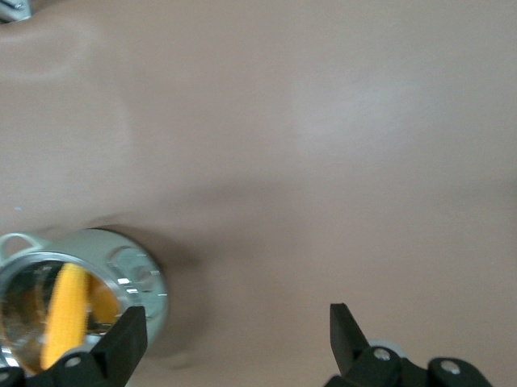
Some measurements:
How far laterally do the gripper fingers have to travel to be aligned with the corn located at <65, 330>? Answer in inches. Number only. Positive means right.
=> -10.6
